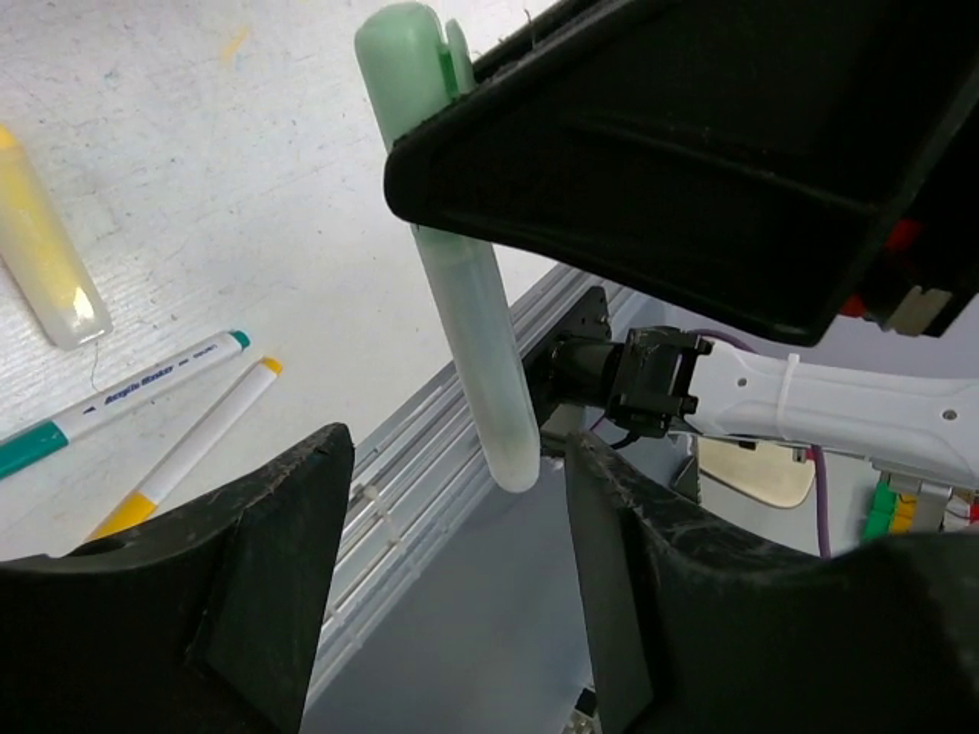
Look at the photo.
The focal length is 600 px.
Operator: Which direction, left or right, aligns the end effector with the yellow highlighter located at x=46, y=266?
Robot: Left, judging by the image.
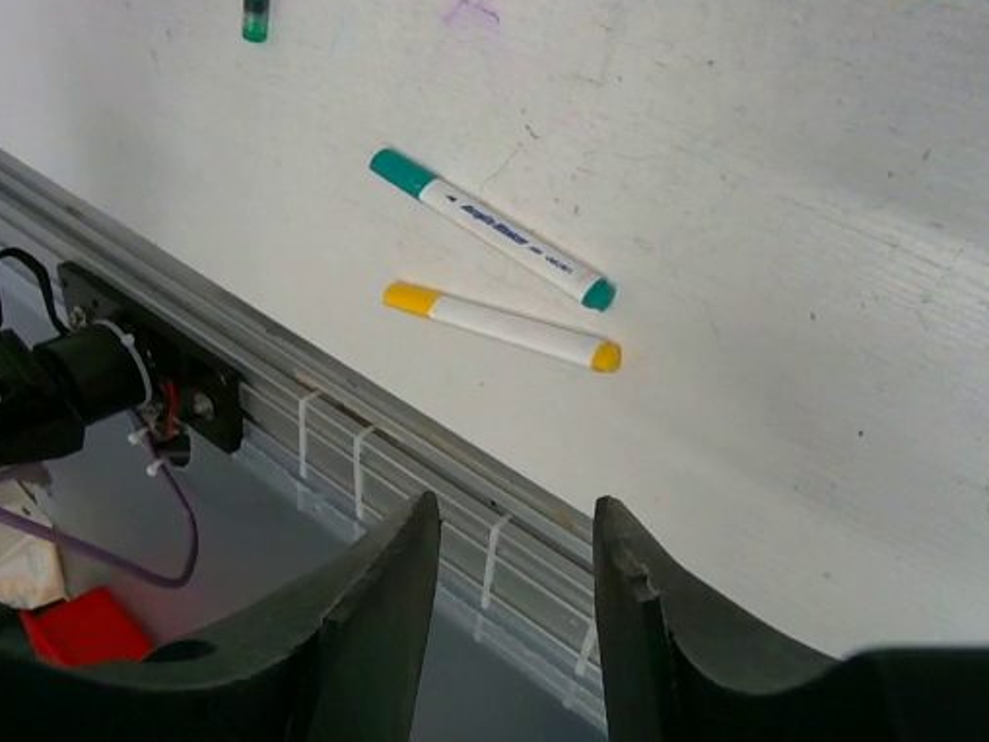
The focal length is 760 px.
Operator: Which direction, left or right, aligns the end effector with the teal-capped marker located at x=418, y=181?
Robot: Left, judging by the image.
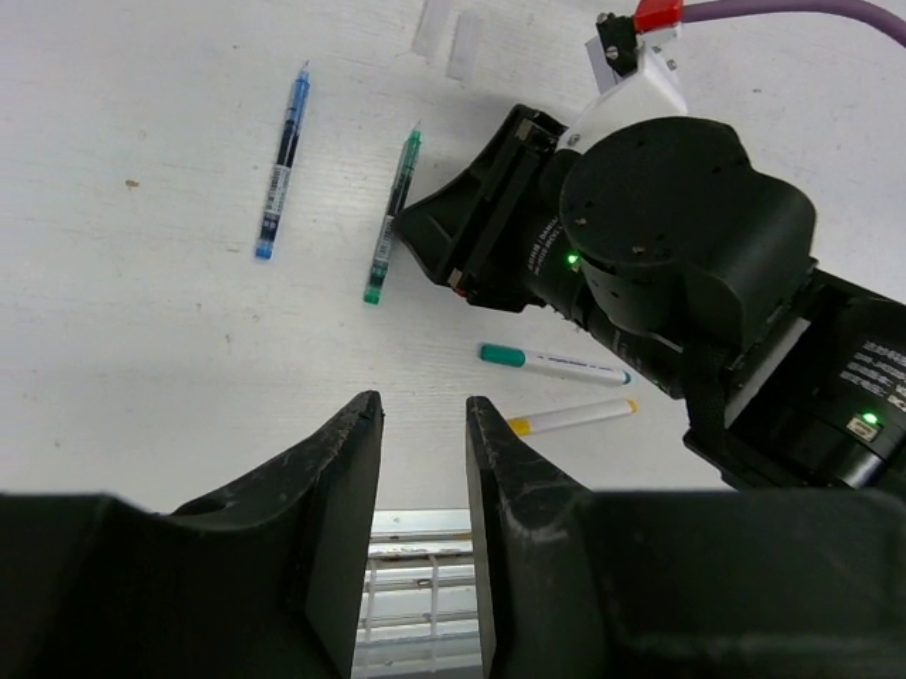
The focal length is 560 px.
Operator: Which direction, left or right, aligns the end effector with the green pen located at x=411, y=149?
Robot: Left, judging by the image.
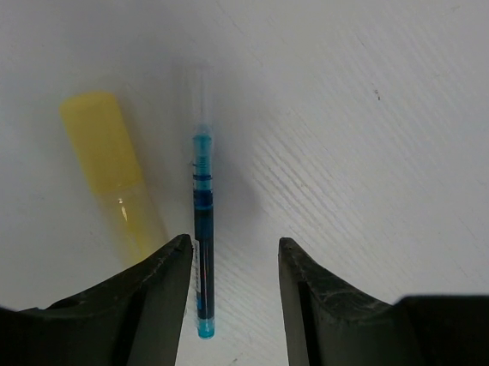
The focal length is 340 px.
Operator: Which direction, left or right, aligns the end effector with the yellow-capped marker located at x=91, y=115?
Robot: Left, judging by the image.
